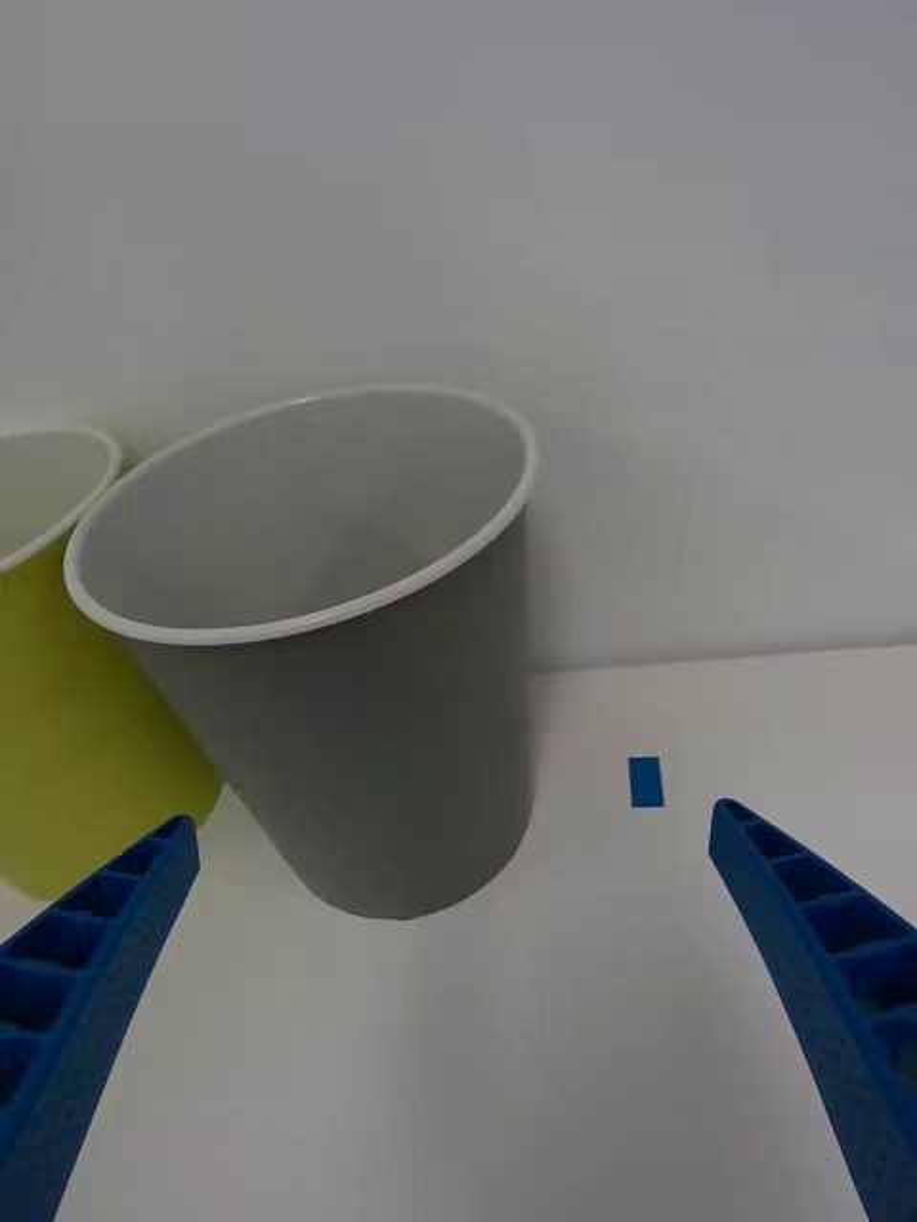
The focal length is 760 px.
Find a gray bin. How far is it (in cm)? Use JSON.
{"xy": [352, 621], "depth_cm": 25.8}
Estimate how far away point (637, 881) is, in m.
0.41
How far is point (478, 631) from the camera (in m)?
0.30
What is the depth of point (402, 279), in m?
0.38
